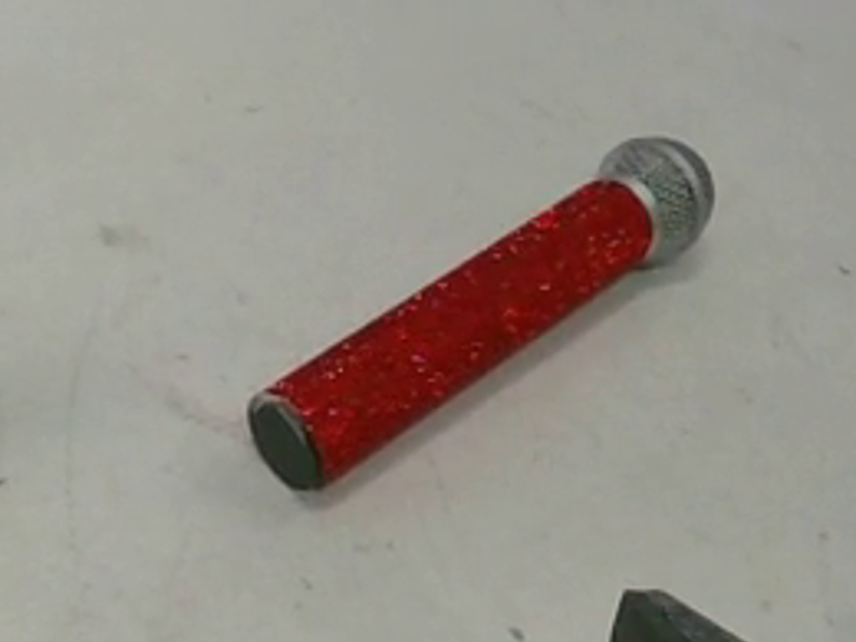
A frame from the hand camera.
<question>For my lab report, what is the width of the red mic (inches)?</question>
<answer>~1.5 inches</answer>
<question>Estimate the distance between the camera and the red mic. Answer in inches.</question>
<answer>~18.6 inches</answer>
